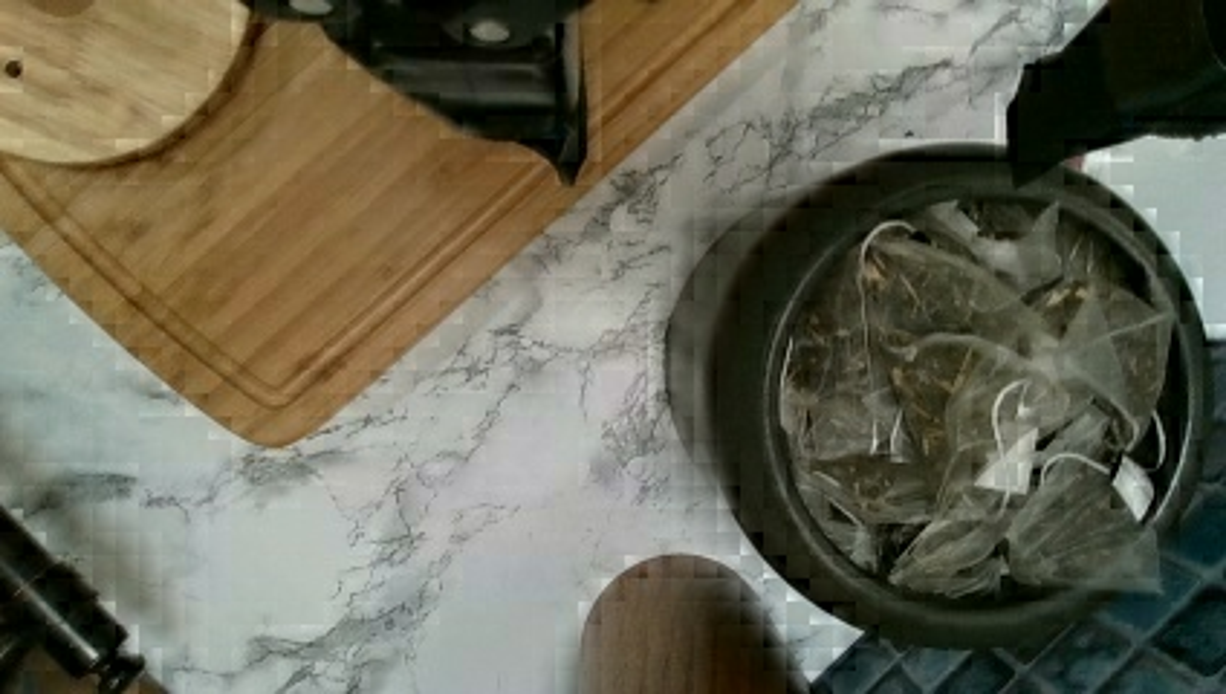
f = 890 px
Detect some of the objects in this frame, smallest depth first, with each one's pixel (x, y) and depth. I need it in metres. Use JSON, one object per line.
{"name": "mesh tea bag", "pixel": [999, 417], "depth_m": 0.254}
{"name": "mesh tea bag", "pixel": [1117, 345], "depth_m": 0.256}
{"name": "mesh tea bag", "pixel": [1077, 530], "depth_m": 0.259}
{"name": "mesh tea bag", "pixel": [1056, 305], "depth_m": 0.259}
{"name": "mesh tea bag", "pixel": [923, 386], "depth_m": 0.262}
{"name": "mesh tea bag", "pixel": [1088, 435], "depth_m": 0.263}
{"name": "mesh tea bag", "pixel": [1016, 247], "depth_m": 0.264}
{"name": "mesh tea bag", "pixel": [918, 290], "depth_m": 0.264}
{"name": "mesh tea bag", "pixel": [1088, 255], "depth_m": 0.267}
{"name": "mesh tea bag", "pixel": [955, 556], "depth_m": 0.268}
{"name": "mesh tea bag", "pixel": [871, 490], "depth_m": 0.269}
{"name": "mesh tea bag", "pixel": [837, 400], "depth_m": 0.271}
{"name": "black round bowl", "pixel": [730, 331], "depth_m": 0.274}
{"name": "mesh tea bag", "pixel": [860, 542], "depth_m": 0.275}
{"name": "black cylindrical object", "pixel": [41, 594], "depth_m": 0.308}
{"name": "round wooden board", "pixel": [82, 82], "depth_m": 0.342}
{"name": "wooden cutting board", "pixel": [270, 264], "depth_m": 0.374}

